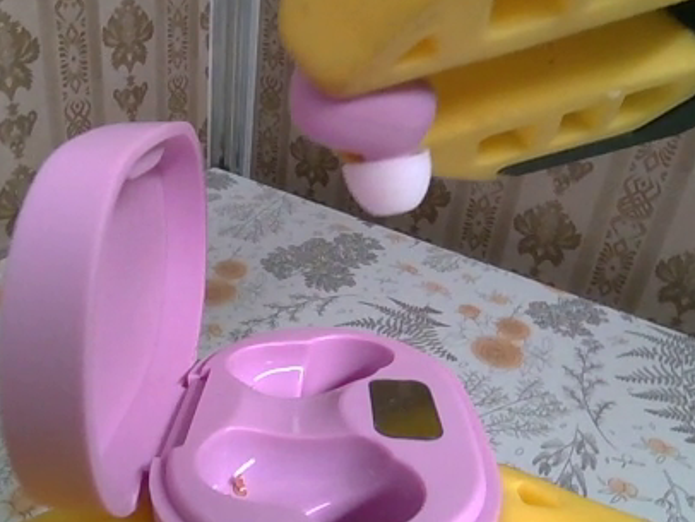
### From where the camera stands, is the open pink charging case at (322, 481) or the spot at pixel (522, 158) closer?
open pink charging case at (322, 481)

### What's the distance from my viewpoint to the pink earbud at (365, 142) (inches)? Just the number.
3.6

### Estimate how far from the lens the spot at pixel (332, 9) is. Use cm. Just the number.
8.2

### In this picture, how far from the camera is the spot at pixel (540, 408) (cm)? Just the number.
48.5

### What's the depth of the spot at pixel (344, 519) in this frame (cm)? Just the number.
7.7

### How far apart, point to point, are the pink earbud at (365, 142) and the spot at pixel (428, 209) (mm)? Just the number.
663

